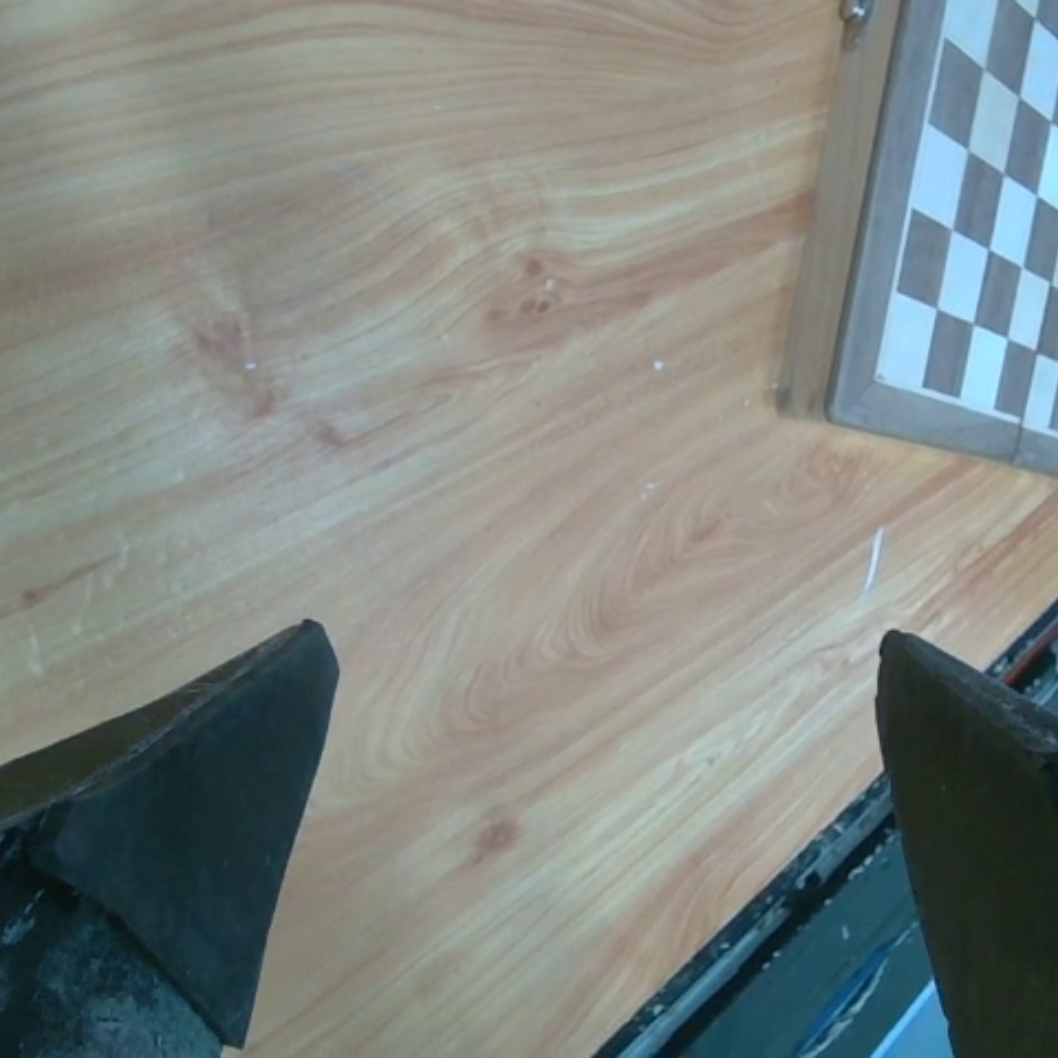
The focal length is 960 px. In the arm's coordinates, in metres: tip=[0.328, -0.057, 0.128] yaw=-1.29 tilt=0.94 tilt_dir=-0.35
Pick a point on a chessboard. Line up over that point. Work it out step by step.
Chessboard: pixel (984, 353)
Where the gripper would land: (299, 534)
Gap right in the picture ≈ 0.288 m
Gap up in the picture ≈ 0.051 m
Picture right, in the arm's axes = (cos(yaw), sin(yaw)) = (cos(-1.29), sin(-1.29)) = (0.277, -0.961)
Picture up, in the arm's axes = (-sin(yaw), cos(yaw)) = (0.961, 0.277)
Move = gap right × picture right + gap up × picture up = 0.288 × (0.277, -0.961) + 0.051 × (0.961, 0.277) = (0.129, -0.263) m
New position = tip + move = (0.328, -0.057) + (0.129, -0.263) = (0.457, -0.320) m
Length of the move = √(0.129² + (-0.263)²) = 0.293 m
Already lined up (within 0.02 m)? 0.293 ≥ 0.02, so no
